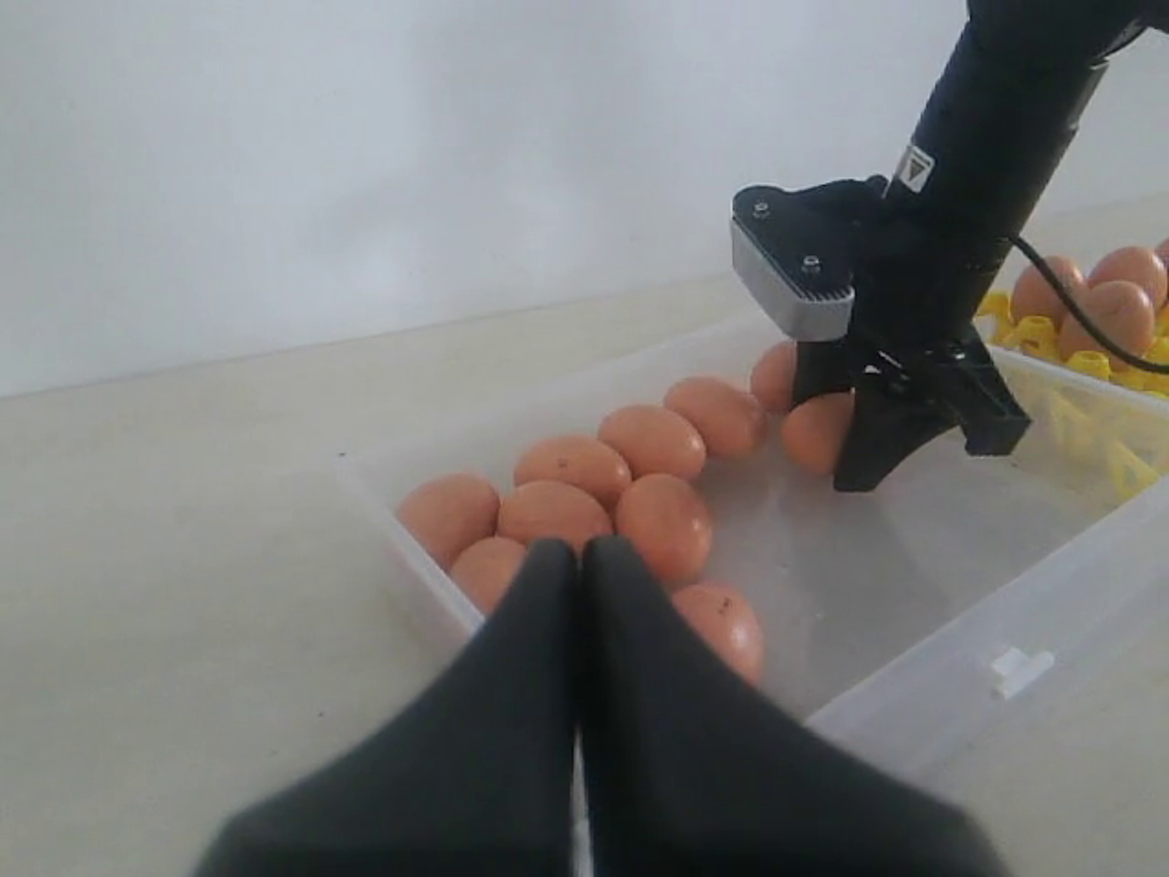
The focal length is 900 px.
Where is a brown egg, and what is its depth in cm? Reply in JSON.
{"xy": [654, 439], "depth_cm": 39.5}
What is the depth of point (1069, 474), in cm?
41.0
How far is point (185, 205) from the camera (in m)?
0.54
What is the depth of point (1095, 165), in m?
0.77
